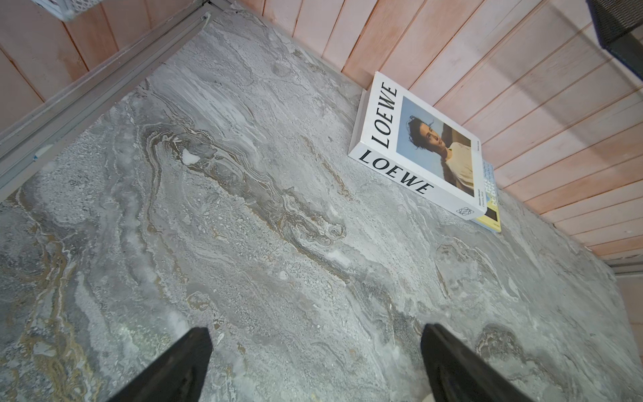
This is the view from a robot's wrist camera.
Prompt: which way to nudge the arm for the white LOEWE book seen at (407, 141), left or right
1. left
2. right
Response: 2

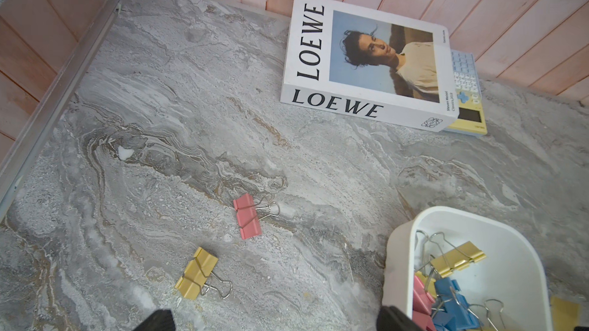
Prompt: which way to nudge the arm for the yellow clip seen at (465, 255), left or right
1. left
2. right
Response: 2

